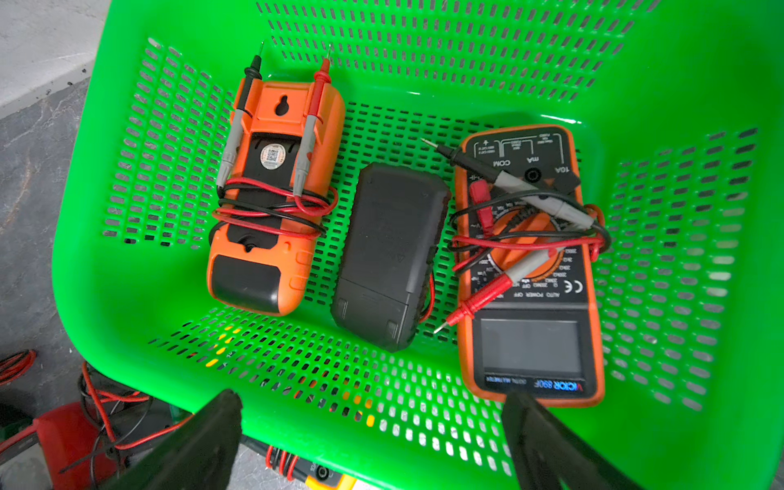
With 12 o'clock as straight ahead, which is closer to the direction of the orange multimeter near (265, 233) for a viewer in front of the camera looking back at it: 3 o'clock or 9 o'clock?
3 o'clock

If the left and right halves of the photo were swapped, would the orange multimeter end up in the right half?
yes

